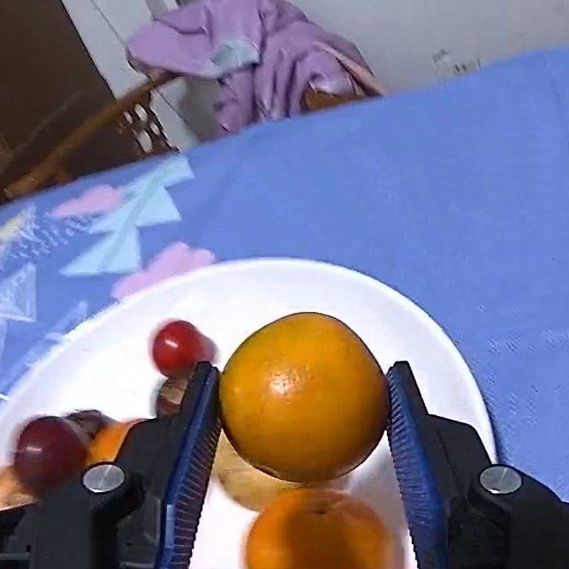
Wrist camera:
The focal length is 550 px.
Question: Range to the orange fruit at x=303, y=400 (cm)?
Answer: 10.5 centimetres

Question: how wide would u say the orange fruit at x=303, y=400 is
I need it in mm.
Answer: 35 millimetres

